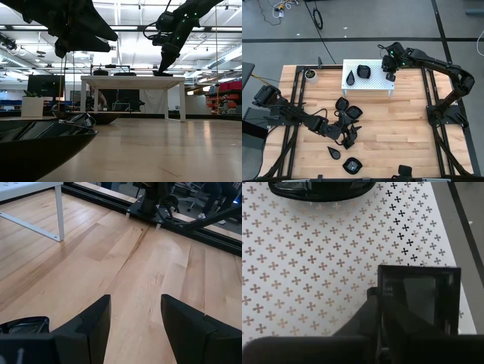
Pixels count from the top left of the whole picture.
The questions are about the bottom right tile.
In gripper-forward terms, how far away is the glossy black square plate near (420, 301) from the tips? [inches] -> About 0.2 in.
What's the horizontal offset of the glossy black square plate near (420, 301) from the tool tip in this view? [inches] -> 1.1 in to the right.
